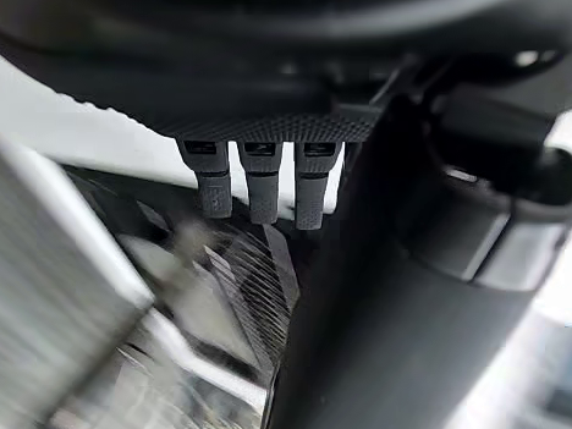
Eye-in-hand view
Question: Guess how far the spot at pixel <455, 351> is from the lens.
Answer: Approximately 49 millimetres.

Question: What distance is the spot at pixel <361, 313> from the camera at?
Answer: Approximately 51 millimetres.

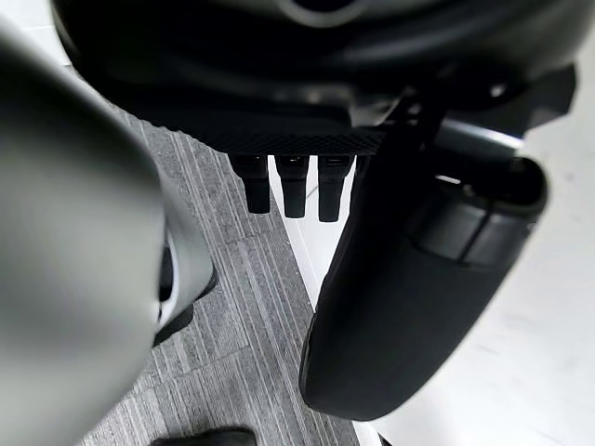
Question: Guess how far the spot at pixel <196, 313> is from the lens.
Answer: Approximately 553 millimetres.

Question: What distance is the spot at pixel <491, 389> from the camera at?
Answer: Approximately 222 millimetres.

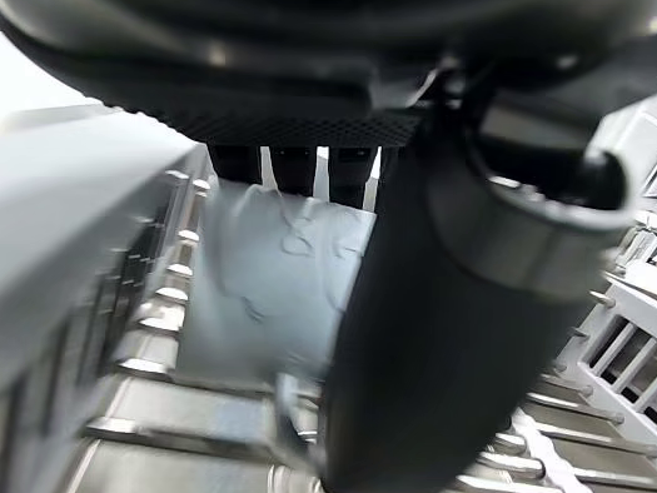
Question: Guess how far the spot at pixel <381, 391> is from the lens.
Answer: Approximately 61 millimetres.

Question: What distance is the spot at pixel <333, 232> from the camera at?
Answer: Approximately 124 millimetres.

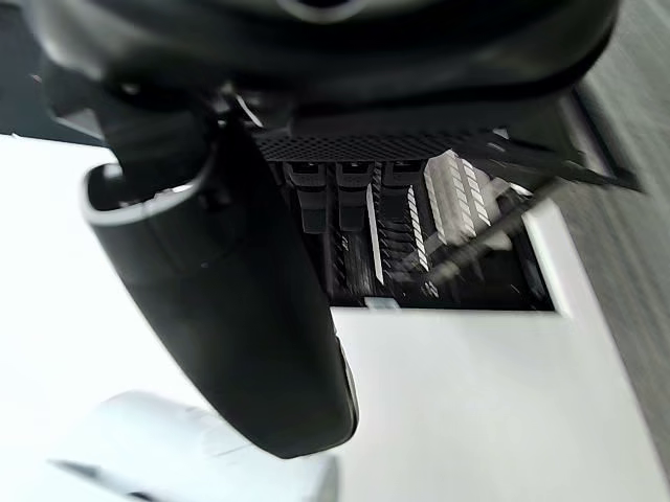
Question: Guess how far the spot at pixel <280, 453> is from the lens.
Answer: Approximately 85 millimetres.

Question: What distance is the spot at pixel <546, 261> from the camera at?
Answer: Approximately 693 millimetres.

